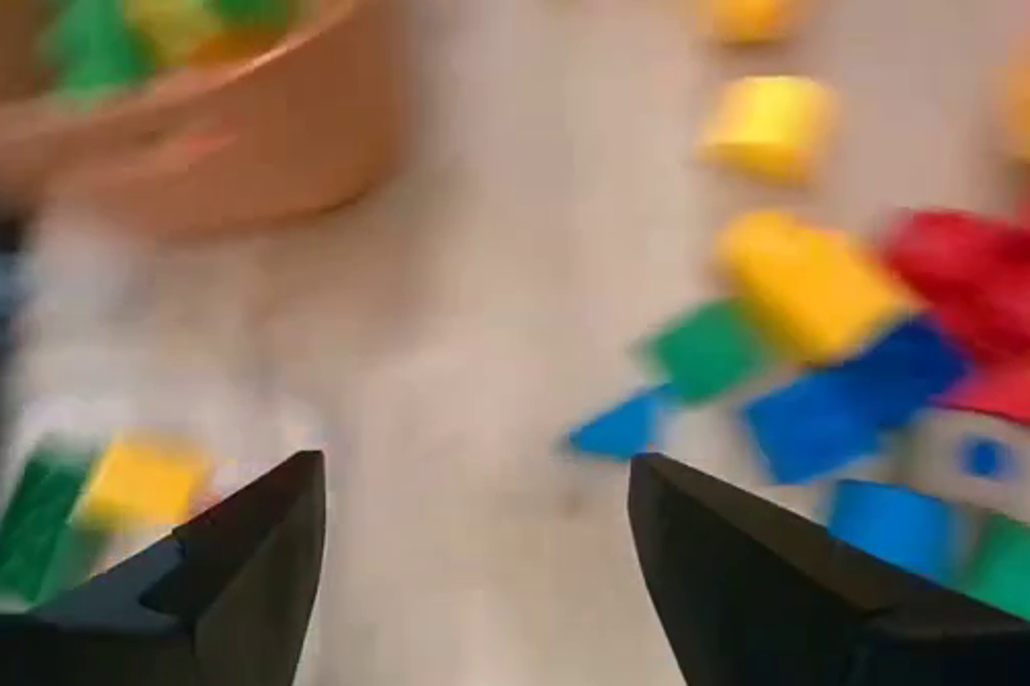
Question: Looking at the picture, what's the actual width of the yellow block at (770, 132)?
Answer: 1.7 inches

